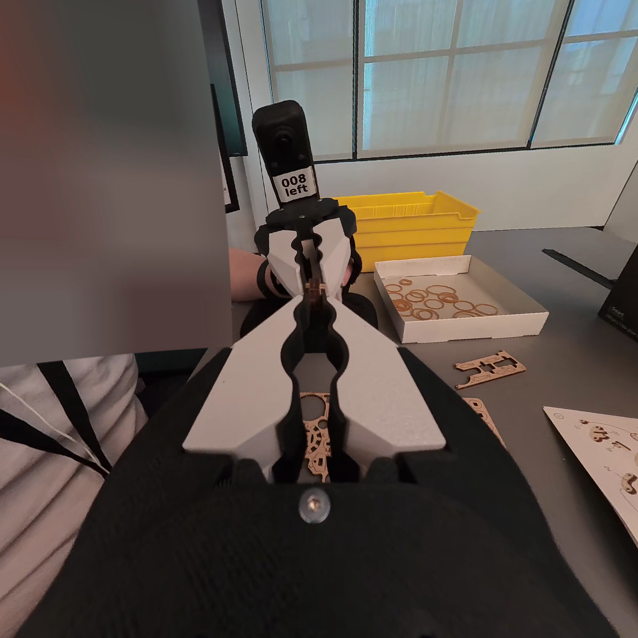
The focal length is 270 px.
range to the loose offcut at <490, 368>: 291 millimetres
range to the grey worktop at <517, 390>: 265 millimetres
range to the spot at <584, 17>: 1970 millimetres
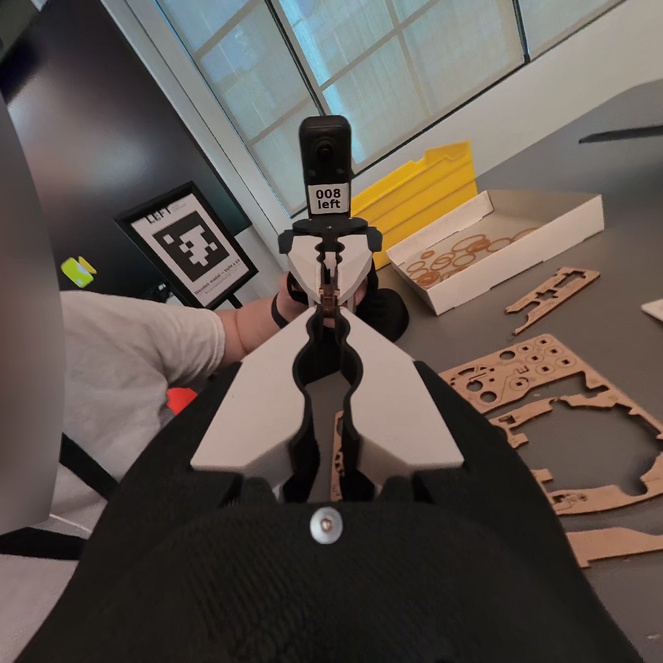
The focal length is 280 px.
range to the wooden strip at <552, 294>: 235 millimetres
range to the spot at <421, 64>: 2200 millimetres
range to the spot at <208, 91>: 2262 millimetres
